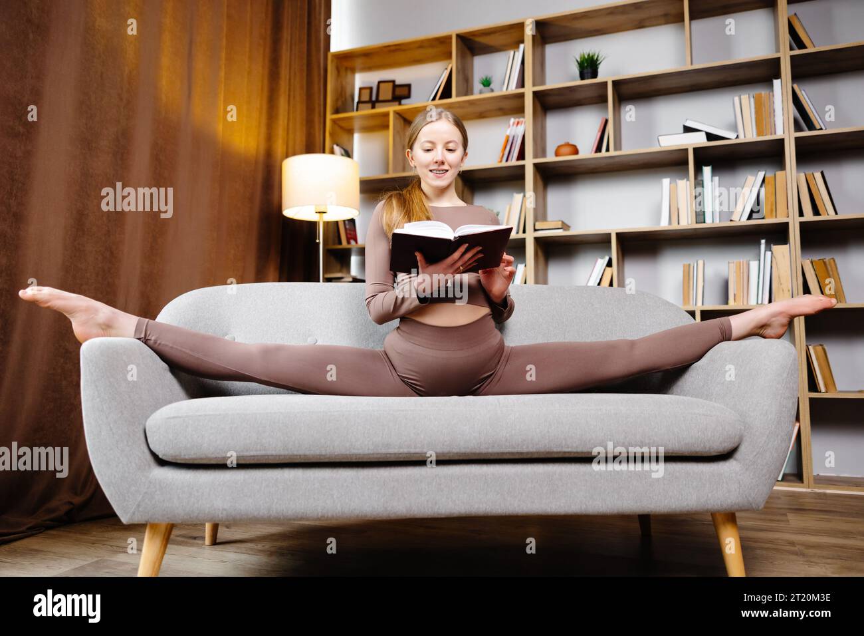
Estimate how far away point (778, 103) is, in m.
2.824
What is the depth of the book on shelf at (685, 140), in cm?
297.1
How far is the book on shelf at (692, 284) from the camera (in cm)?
295.5
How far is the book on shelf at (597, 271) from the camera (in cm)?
309.8
